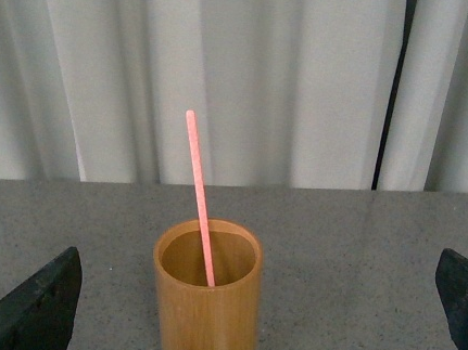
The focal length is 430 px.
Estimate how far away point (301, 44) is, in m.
0.540
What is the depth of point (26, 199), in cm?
62.3
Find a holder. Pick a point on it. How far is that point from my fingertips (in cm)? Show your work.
Where the fingertips would meet: pixel (249, 260), depth ≈ 10.0 cm
Holder: pixel (206, 322), depth ≈ 30.4 cm
Ahead = object depth − fingertip depth = 30.4 − 10.0 = 20.4 cm
Right of the fingertips ≈ -1.4 cm
Down from the fingertips ≈ 9.0 cm
Distance = √(ahead² + right² + down²) = √(20.4² + (-1.4)² + 9.0²) = 22.3 cm
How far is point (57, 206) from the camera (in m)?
0.608
